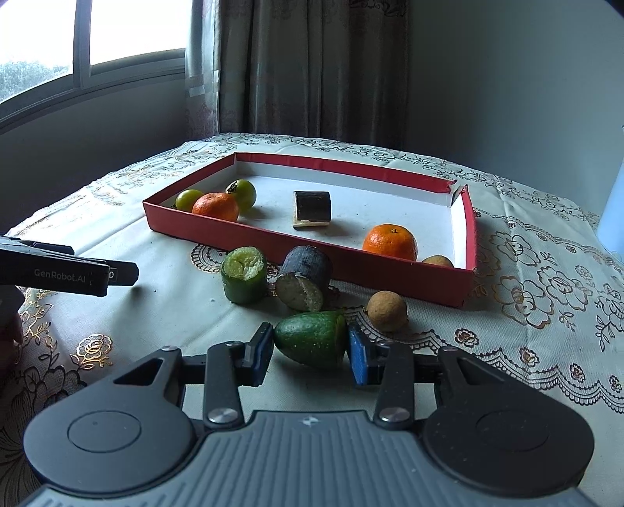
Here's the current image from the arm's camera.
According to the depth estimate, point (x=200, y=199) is 26.0 cm from the camera.
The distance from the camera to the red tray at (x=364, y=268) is 20.1 cm.
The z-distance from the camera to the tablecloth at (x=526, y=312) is 18.7 cm.
